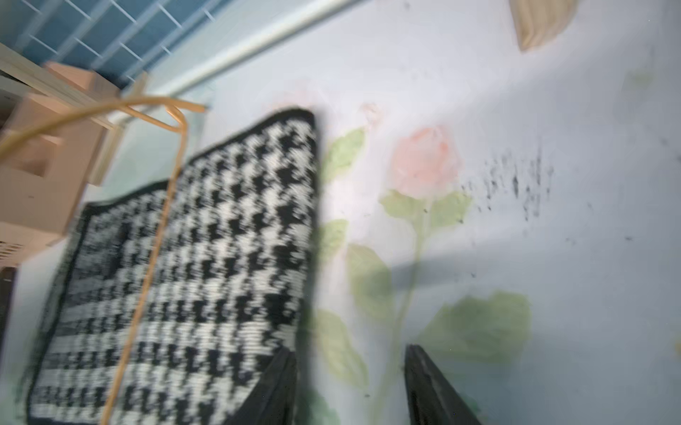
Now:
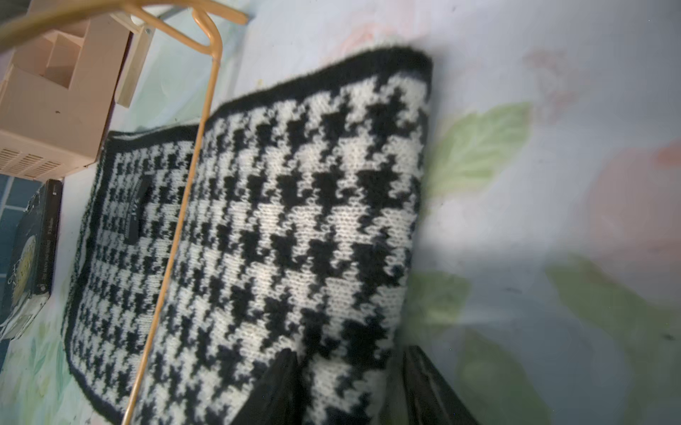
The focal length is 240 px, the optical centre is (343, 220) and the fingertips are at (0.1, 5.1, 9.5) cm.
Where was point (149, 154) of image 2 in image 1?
[127, 207]
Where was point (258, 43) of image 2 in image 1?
[215, 122]
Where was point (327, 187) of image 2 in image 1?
[262, 183]
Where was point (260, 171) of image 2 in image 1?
[218, 186]
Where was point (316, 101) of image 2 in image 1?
[250, 140]
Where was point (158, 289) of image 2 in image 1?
[135, 305]
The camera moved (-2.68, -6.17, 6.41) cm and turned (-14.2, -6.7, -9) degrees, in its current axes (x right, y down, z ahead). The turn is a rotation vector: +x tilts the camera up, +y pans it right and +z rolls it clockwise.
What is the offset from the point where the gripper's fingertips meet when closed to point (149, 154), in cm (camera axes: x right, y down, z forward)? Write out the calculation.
Match in image 1: (127, 207)
Lens distortion: small, but non-square pixels can throw off triangulation
Depth ≈ 22.0 cm
Right of the camera ≈ -17.9 cm
Down from the camera ≈ -5.7 cm
Offset = (right, down, depth) - fingertips = (-17.9, -5.7, 22.0) - (0.1, 5.1, 9.5) = (-18.0, -10.8, 12.5) cm
Is that point where the fingertips would close? no
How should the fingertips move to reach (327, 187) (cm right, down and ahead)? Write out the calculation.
Match in image 1: (262, 183)
Lens distortion: small
With the camera's turn undone = (262, 183) rotated by (14.2, 6.7, 9) degrees = (299, 110)
Parallax in y = 110 - 187 = -77 px
Pixels from centre = 110 - 220 = -110 px
Depth = (focal length × move down - pixels from centre × move ahead) / parallax = (240 × (-6.17) - (-110) × 6.41) / (-77) = (-1480.8 - (-705.1)) / (-77) = -775.7 / (-77) = 10.1 cm
Right of the camera = (x - centre x) × depth / focal length = (327 - 343) × 10.1 / 240 = -0.7 cm
Down from the camera = (y - centre y) × depth / focal length = (187 - 220) × 10.1 / 240 = -1.4 cm
Offset = (right, down, depth) - fingertips = (-0.7, -1.4, 10.1) - (0.1, 5.1, 9.5) = (-0.8, -6.5, 0.6) cm
Is that point where the fingertips would close? no
